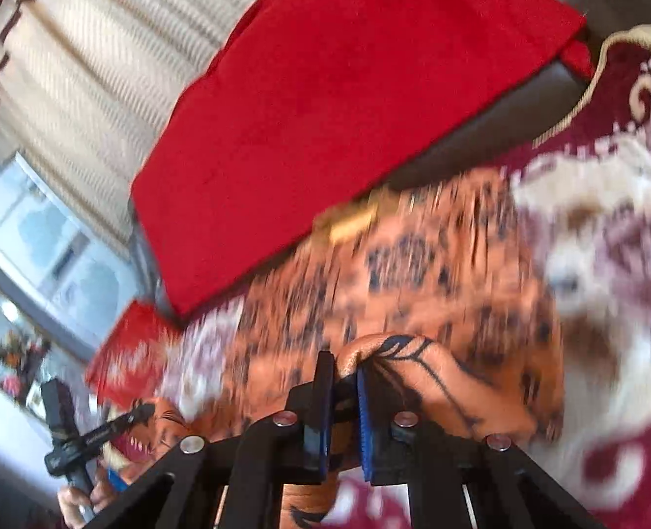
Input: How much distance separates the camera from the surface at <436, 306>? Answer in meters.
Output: About 0.232 m.
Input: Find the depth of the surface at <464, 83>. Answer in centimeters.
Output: The surface at <464, 83> sits about 33.4 cm away.
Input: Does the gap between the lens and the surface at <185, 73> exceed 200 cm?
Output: No
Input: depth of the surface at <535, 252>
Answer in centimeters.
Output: It's 21.6 cm away.
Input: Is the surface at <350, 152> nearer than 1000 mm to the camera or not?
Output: Yes
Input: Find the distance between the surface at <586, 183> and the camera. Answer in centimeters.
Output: Its depth is about 20.9 cm.
